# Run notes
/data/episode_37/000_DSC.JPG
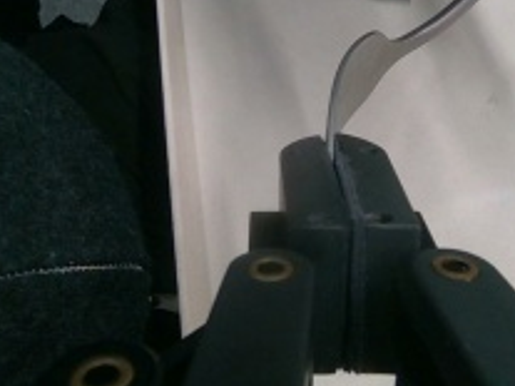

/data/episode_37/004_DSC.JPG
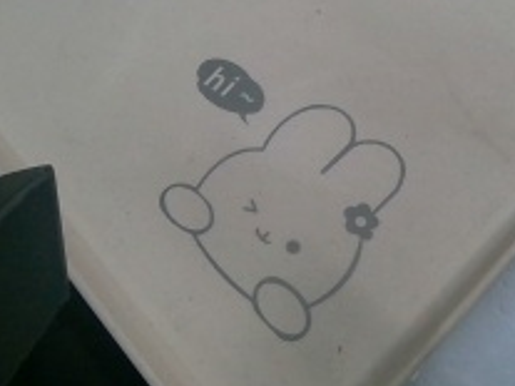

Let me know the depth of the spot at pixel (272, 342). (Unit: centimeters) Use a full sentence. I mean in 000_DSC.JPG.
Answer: The spot at pixel (272, 342) appears at a camera distance of 6.2 cm.
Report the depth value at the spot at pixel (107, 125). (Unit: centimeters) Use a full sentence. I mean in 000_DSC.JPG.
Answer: The range from the camera to the spot at pixel (107, 125) is 27.2 cm.
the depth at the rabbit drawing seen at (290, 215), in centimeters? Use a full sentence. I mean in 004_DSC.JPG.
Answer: The distance between the lens and the rabbit drawing seen at (290, 215) is 18.2 cm.
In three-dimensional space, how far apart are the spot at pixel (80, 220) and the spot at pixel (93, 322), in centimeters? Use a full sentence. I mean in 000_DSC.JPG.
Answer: A straight line from the spot at pixel (80, 220) to the spot at pixel (93, 322) would be 3.8 cm long.
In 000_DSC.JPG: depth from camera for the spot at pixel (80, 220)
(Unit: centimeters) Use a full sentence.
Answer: From where the picture was taken, the spot at pixel (80, 220) is about 20.7 cm away.
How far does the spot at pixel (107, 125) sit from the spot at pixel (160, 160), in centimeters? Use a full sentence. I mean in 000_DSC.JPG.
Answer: A straight line from the spot at pixel (160, 160) to the spot at pixel (107, 125) would be 3.7 cm long.
